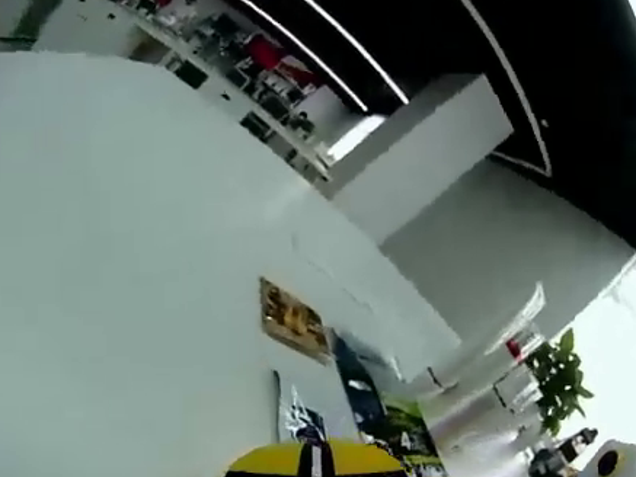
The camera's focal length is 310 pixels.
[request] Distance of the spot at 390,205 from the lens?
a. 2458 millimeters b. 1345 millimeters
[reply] a
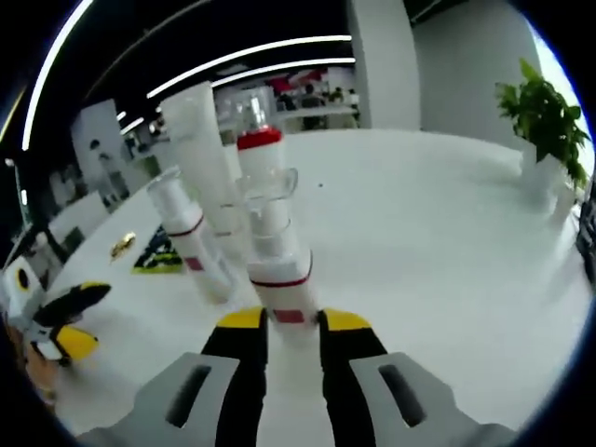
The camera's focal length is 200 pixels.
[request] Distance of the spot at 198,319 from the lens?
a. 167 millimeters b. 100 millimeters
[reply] a
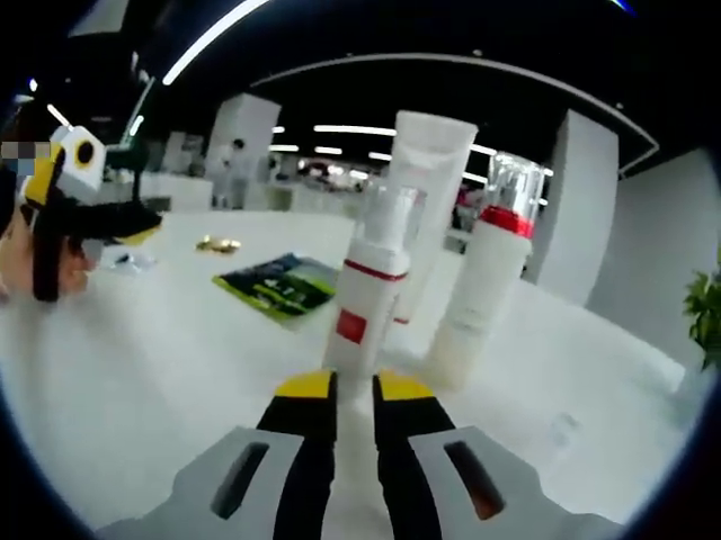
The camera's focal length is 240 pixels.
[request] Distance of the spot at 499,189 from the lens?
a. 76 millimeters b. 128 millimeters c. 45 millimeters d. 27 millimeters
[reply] b
